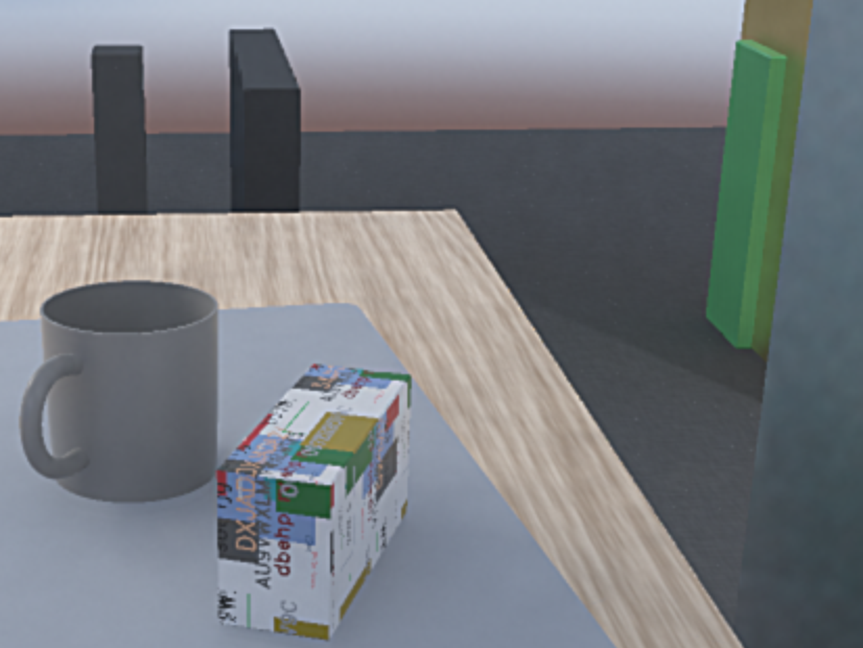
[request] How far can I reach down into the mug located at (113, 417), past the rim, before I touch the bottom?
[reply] 2.9 inches.
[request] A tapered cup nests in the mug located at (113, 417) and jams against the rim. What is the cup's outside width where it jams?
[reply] 3.1 inches.
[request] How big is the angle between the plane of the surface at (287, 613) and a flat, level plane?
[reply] 90 deg.
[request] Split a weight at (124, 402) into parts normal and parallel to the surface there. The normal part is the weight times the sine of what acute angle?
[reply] 1 deg.
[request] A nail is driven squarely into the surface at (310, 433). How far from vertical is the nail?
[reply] 0 deg.
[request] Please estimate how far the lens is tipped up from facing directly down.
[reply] 72 deg.
